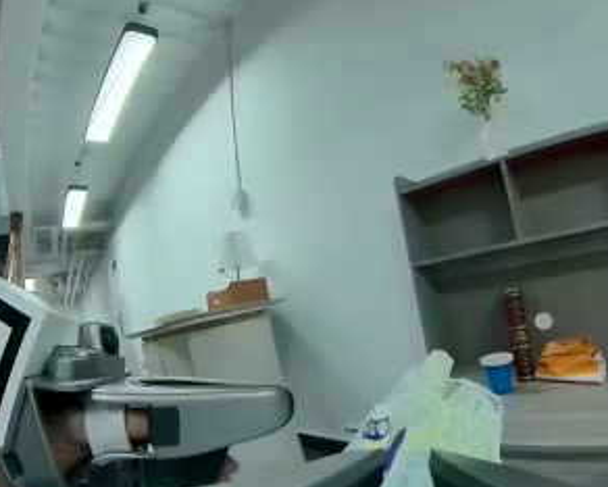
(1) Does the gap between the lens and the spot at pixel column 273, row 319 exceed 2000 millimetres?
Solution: nope
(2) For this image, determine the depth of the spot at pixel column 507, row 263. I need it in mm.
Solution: ~742 millimetres
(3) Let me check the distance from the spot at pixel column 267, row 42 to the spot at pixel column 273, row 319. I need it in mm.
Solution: ~1502 millimetres
